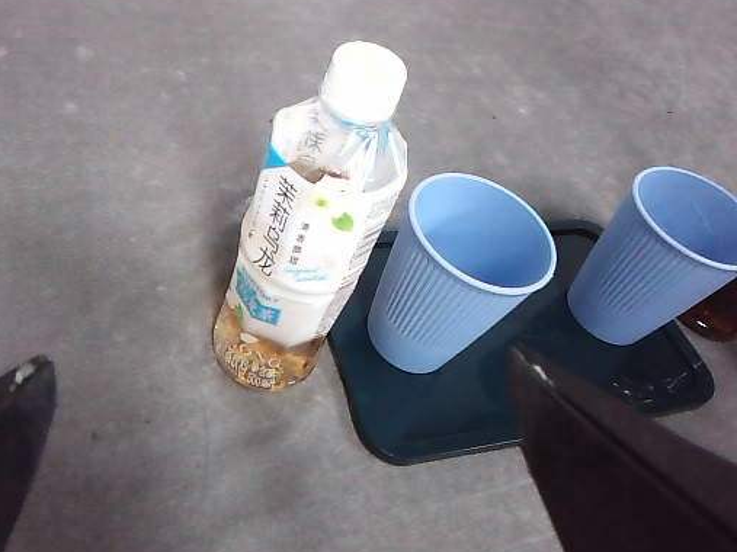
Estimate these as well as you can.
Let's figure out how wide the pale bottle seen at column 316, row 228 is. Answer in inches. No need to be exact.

2

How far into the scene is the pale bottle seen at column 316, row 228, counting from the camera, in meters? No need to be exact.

0.28

